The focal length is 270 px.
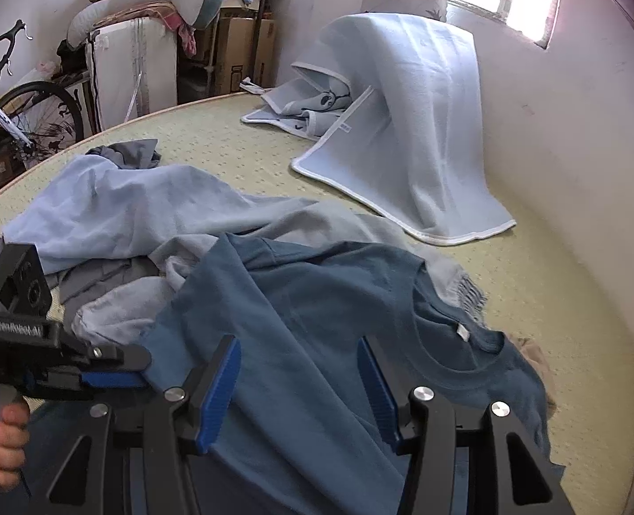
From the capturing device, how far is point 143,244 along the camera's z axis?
30.2cm

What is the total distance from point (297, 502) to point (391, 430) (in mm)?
163

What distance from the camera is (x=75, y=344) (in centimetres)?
11.8

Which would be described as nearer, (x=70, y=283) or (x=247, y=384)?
(x=247, y=384)

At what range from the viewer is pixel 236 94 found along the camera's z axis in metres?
0.854

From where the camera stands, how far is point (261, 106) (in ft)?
2.537

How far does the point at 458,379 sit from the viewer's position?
0.801 feet

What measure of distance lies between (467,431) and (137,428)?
0.100 m

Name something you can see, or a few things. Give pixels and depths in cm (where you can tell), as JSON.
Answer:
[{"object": "dark blue T-shirt", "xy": [305, 318], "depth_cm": 24.6}, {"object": "mattress", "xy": [549, 282]}]

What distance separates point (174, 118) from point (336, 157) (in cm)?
50.4

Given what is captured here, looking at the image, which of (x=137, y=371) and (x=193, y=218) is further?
(x=193, y=218)

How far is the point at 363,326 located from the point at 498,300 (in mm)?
341

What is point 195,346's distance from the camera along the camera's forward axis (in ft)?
0.691

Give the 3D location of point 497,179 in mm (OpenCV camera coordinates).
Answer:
(635, -279, 780)

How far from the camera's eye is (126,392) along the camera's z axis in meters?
0.186

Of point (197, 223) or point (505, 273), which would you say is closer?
point (197, 223)

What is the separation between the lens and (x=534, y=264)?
531mm

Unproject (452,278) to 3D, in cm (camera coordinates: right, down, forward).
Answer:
(19.4, 2.8, 35.7)
